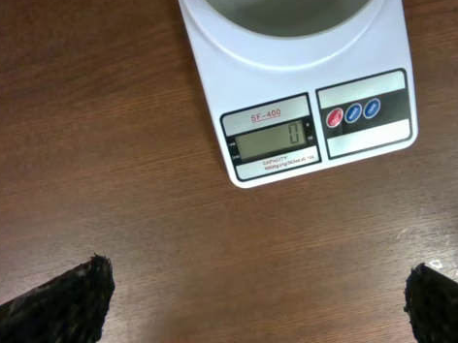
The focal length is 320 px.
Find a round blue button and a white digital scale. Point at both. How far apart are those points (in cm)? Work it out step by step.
Round blue button: pixel (374, 105), depth ~ 23.8 cm
White digital scale: pixel (302, 53), depth ~ 21.6 cm
Offset across the image ~ 6.5 cm
Depth offset = 23.8 - 21.6 = 2.2 cm
Distance = sqrt(offset across the image**2 + depth offset**2) = sqrt(6.5**2 + 2.2**2) = 6.9 cm
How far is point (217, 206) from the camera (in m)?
0.271
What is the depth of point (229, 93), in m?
0.232
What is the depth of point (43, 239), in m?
0.274
